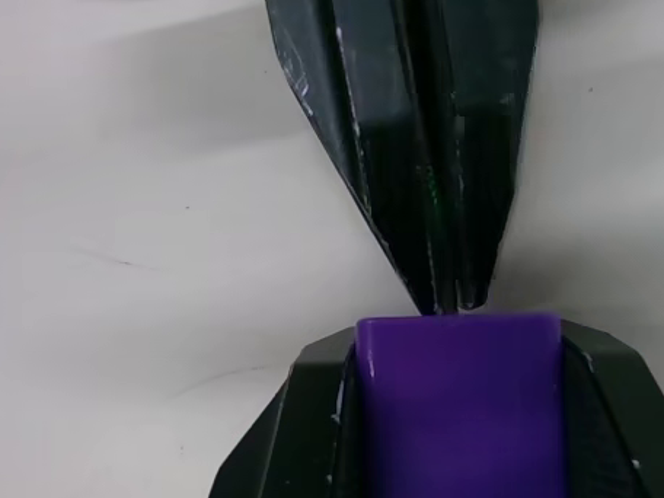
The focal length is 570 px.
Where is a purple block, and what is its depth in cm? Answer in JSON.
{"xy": [460, 390], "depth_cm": 7.6}
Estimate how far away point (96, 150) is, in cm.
10.8
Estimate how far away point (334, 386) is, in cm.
7.1
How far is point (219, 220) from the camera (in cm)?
10.6
